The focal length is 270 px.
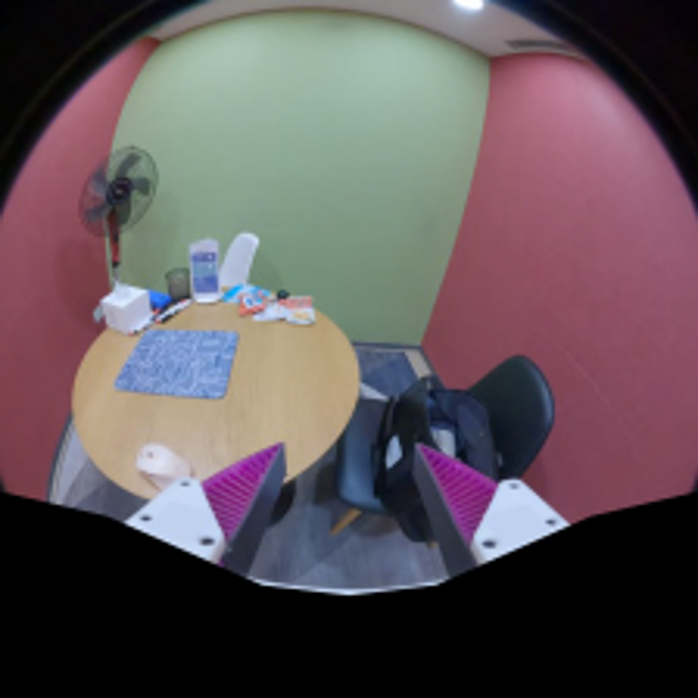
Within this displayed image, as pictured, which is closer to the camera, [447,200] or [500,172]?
[500,172]

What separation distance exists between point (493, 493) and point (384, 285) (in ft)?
5.765

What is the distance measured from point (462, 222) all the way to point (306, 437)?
1.660 metres

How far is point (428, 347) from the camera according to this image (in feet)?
6.571

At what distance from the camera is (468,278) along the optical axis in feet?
4.991

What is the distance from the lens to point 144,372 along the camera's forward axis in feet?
1.665

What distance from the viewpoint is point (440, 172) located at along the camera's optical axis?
1342 mm

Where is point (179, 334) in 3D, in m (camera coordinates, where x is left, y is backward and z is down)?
(0.469, -0.646, -0.036)

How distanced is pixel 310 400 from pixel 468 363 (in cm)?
124.5

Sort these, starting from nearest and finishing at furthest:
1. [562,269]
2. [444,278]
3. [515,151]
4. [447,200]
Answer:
[562,269] < [515,151] < [447,200] < [444,278]

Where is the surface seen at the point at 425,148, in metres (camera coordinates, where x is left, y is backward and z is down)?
(-0.447, -1.236, -1.180)

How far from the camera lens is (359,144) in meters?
1.201

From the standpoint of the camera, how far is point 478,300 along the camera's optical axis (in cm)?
144.1

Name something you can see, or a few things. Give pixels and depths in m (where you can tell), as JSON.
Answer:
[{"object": "white box", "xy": [126, 306], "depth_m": 0.560}, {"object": "blue label", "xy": [207, 272], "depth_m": 0.762}, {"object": "black standing fan", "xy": [119, 194]}, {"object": "blue patterned mat", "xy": [179, 366], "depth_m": 0.553}, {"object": "round wooden worktop", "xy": [288, 391], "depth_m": 0.575}]

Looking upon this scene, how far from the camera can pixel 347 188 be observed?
135.6 cm

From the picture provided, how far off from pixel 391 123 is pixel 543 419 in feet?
5.212

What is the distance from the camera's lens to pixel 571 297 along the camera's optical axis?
811 millimetres

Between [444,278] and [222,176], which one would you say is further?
[444,278]
